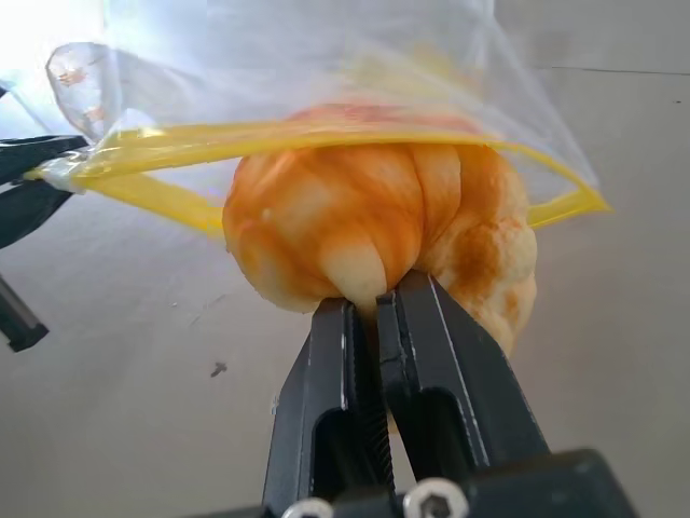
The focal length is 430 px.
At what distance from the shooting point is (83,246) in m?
0.30

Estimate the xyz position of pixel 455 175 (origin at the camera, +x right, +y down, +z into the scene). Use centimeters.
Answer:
(2.6, -1.9, 9.8)

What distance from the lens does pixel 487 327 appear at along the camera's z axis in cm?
9.9

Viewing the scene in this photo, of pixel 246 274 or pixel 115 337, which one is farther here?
pixel 115 337

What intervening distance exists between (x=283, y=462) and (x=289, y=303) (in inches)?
1.44

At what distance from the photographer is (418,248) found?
3.58 inches

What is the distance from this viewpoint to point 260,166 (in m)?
0.09

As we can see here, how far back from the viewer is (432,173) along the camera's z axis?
0.310ft

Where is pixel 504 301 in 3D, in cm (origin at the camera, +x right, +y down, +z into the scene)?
(3.9, 1.0, 10.2)

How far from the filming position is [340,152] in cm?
8.7

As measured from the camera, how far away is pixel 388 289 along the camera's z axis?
8.3 centimetres

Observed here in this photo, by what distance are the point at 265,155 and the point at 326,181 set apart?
0.060 ft

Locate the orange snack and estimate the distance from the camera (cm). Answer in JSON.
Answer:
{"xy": [377, 231], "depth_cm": 8.2}

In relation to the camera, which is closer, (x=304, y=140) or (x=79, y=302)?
(x=304, y=140)

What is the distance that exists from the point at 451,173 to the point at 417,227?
17 millimetres

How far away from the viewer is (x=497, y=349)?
66mm

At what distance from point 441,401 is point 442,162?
5.6cm
